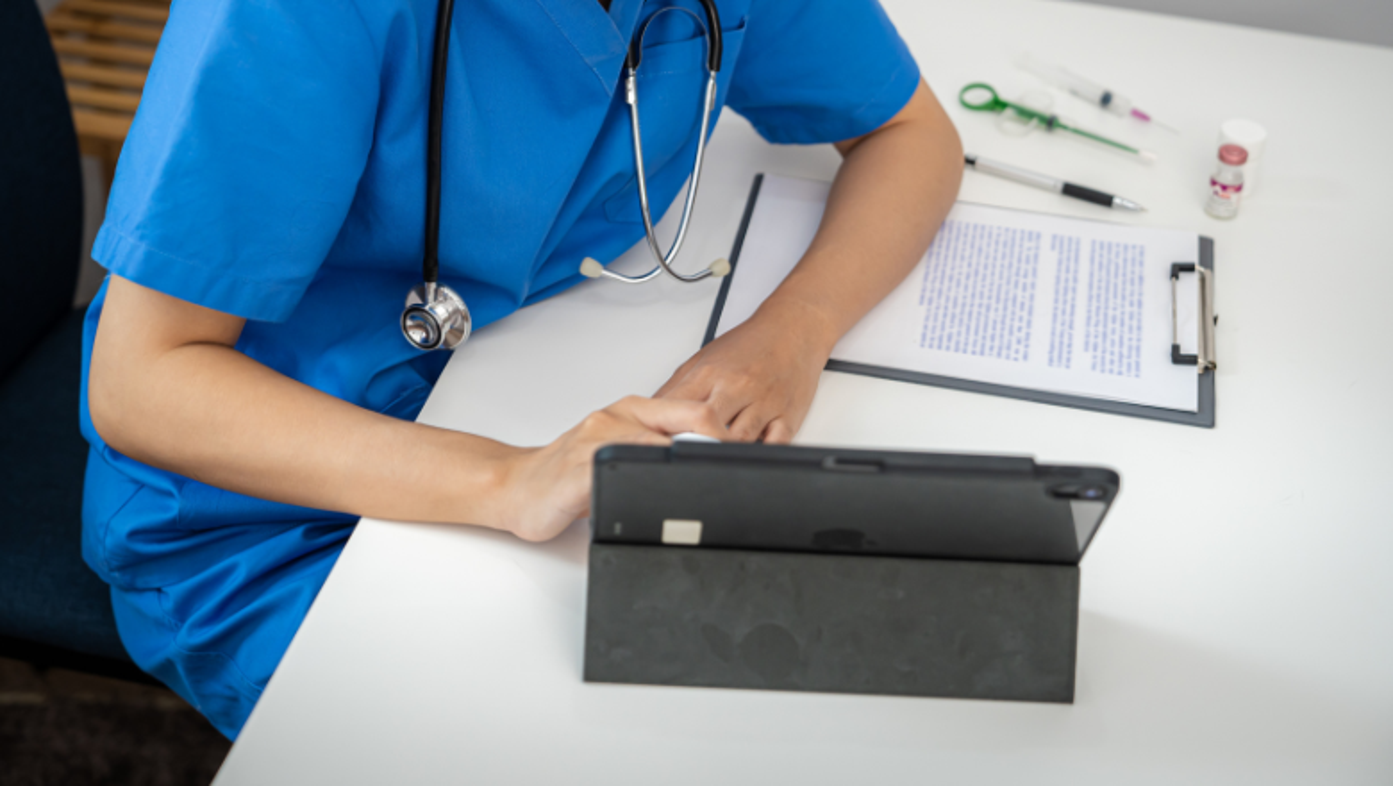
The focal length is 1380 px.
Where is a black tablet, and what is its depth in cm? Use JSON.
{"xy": [849, 502], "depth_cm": 63.6}
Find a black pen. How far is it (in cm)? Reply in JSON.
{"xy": [1051, 183], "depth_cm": 96.0}
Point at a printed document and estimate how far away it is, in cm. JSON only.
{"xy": [1002, 301], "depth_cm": 87.6}
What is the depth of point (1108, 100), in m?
1.033
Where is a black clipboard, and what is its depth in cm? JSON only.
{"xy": [1002, 388], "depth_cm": 82.1}
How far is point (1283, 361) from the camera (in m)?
0.845
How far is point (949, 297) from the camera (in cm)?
88.6
